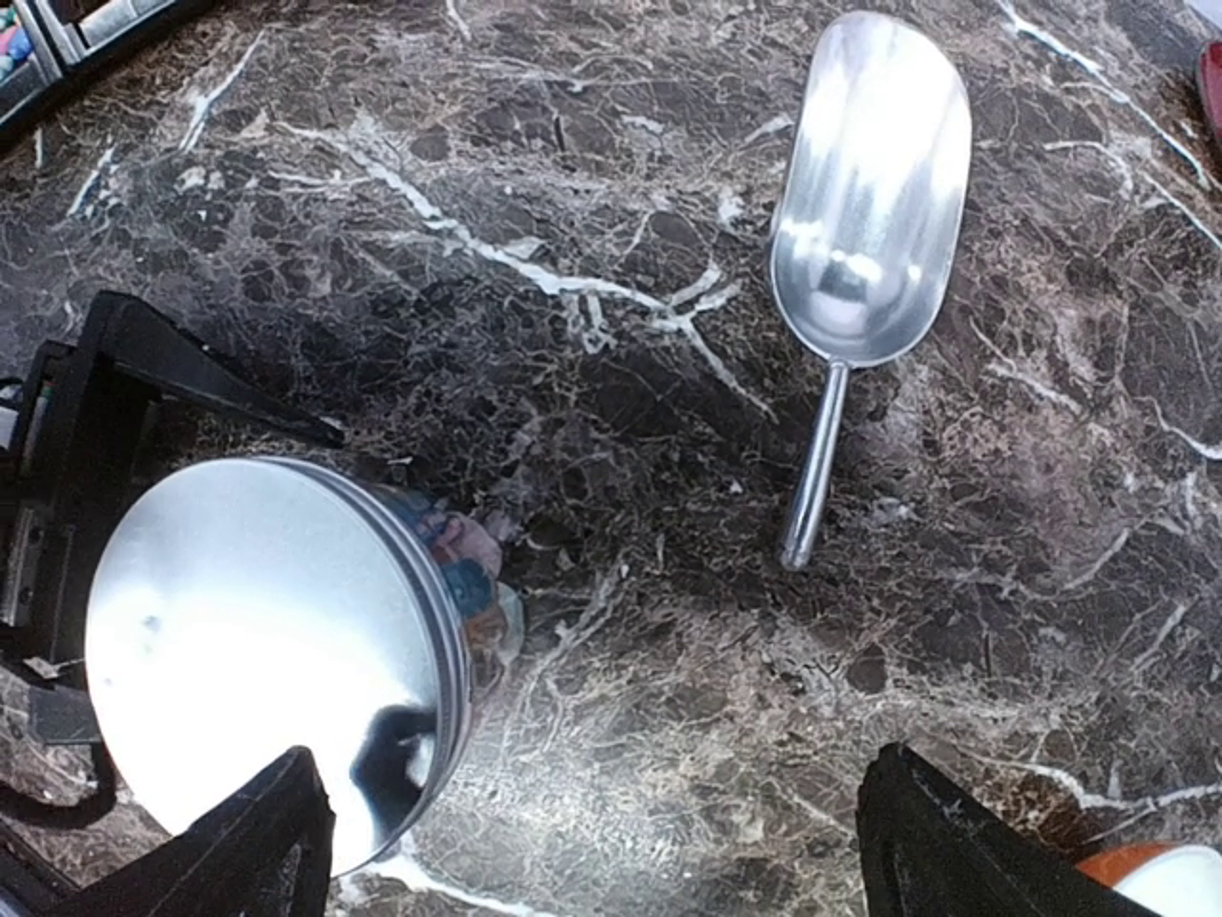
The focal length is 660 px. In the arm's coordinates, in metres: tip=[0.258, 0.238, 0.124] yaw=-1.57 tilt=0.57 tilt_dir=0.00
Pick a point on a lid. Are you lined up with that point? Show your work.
Lid: at (260, 625)
Going straight down, the gripper lands at: (598, 665)
Error right in the image ~ -0.062 m
Error up in the image ~ 0.023 m
Image right, in the arm's axes = (cos(yaw), sin(yaw)) = (cos(-1.57), sin(-1.57)) = (0.001, -1.000)
Image up, in the arm's axes = (-sin(yaw), cos(yaw)) = (1.000, 0.001)
Move = error right * image right + error up * image up = -0.062 * (0.001, -1.000) + 0.023 * (1.000, 0.001) = (0.023, 0.062) m
Target = tip + move = (0.258, 0.238) + (0.023, 0.062) = (0.281, 0.300) m
Length of the move = sqrt(0.023**2 + 0.062**2) = 0.066 m
Lined up (within 0.02 m)? 0.066 >= 0.02, so no
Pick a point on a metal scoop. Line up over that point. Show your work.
Metal scoop: at (875, 186)
Going straight down, the gripper lands at: (598, 665)
Error right in the image ~ 0.084 m
Error up in the image ~ 0.140 m
Image right, in the arm's axes = (cos(yaw), sin(yaw)) = (cos(-1.57), sin(-1.57)) = (0.001, -1.000)
Image up, in the arm's axes = (-sin(yaw), cos(yaw)) = (1.000, 0.001)
Move = error right * image right + error up * image up = 0.084 * (0.001, -1.000) + 0.140 * (1.000, 0.001) = (0.140, -0.084) m
Target = tip + move = (0.258, 0.238) + (0.140, -0.084) = (0.398, 0.154) m
Length of the move = sqrt(0.140**2 + (-0.084)**2) = 0.163 m
Lined up to begin with (within 0.02 m)? 0.163 >= 0.02, so no
